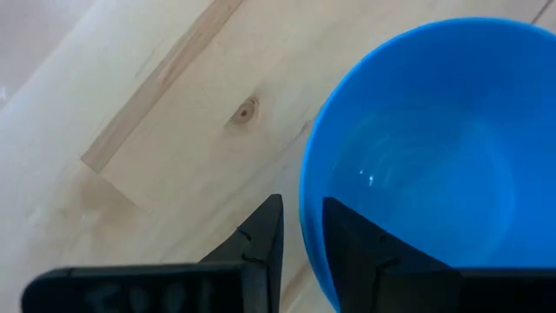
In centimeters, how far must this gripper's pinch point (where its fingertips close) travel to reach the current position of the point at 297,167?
3.1

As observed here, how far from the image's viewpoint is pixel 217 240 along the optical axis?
0.444 feet

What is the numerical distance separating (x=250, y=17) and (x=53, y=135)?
0.111 meters

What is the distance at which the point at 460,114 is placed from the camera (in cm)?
13.1

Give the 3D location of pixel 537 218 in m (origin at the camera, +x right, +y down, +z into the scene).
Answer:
(0.115, 0.027, 0.124)

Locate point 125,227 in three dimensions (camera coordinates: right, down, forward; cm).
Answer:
(-7.5, 3.3, 13.4)

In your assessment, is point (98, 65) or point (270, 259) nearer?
point (270, 259)

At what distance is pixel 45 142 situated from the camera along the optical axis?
5.29 inches

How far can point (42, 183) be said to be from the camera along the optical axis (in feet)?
0.439

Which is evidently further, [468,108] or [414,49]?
[468,108]

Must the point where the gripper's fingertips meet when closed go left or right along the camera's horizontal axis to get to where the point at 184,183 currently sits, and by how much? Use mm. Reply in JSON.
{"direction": "left", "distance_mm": 56}

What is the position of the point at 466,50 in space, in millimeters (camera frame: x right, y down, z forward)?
(72, -42, 108)

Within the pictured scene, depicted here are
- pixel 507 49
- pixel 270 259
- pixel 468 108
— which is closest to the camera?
pixel 270 259

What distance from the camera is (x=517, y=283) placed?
0.119 ft

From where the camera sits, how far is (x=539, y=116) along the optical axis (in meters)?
0.117

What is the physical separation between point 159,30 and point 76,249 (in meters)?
0.113

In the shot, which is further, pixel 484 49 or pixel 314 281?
pixel 314 281

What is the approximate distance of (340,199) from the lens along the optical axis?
134 millimetres

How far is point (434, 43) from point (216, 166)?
10.5cm

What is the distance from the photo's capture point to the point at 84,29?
136 millimetres

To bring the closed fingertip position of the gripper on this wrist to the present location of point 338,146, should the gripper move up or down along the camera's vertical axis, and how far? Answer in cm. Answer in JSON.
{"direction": "up", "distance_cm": 2.5}

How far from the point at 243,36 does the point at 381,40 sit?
6.9 cm

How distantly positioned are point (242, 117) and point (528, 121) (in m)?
0.127

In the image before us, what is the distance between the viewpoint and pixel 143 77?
13.6 centimetres

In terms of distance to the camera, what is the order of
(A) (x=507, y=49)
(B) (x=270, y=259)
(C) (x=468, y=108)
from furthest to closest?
(C) (x=468, y=108)
(A) (x=507, y=49)
(B) (x=270, y=259)

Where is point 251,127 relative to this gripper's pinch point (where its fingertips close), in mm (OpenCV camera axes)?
(-24, -34, 27)

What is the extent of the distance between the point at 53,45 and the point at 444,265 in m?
0.182
